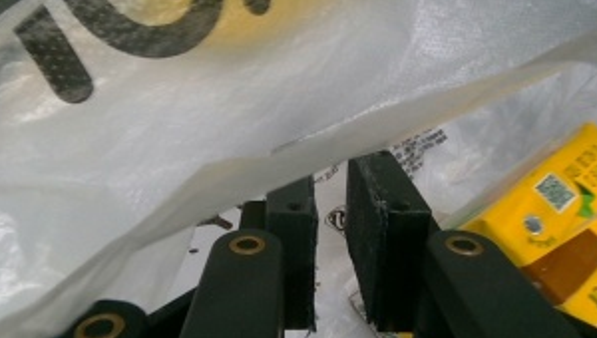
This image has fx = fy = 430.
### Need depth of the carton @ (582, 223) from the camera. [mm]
Roughly 122 millimetres.

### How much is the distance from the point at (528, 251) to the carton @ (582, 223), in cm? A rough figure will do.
2 centimetres or so.

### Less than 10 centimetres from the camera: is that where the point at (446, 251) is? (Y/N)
Y

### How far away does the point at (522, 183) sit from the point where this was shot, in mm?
Its depth is about 127 millimetres.

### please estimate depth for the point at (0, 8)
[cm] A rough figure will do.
Around 107 centimetres.

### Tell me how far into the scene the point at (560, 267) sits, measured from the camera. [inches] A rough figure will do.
Its depth is about 5 inches.

